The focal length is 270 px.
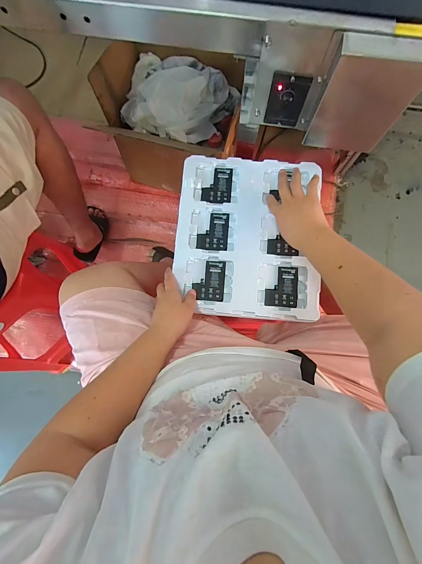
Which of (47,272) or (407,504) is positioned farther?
(47,272)

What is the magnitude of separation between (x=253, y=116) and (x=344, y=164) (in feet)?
2.199

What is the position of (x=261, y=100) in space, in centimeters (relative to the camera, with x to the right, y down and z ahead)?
(8.6, -30.9, 46.1)

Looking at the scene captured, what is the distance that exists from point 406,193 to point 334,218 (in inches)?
12.51

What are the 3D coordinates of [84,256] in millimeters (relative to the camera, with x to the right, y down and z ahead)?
(-470, -96, 1005)

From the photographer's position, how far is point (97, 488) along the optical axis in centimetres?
18.9

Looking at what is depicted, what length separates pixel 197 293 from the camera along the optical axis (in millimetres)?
514

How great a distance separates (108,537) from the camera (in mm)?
146

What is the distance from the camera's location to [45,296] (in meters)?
0.686

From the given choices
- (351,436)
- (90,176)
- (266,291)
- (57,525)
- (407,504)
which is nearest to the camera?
(407,504)

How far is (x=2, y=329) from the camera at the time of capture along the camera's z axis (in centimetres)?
62.5

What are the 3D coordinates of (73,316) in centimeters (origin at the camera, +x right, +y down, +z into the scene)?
(-24.1, 6.0, 47.3)

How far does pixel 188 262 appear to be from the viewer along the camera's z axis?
1.728 ft

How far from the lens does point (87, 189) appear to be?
1.085 meters

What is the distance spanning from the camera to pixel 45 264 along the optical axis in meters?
1.110

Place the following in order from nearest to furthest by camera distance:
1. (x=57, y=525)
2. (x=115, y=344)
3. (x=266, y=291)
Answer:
(x=57, y=525)
(x=115, y=344)
(x=266, y=291)

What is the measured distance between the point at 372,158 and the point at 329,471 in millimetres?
1339

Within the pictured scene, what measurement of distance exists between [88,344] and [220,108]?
2.655 feet

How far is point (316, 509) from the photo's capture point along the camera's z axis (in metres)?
0.153

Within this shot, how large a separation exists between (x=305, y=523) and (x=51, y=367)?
98.3cm

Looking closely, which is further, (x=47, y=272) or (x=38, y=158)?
(x=47, y=272)

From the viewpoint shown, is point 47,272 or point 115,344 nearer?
point 115,344

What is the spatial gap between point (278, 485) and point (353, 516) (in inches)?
1.56
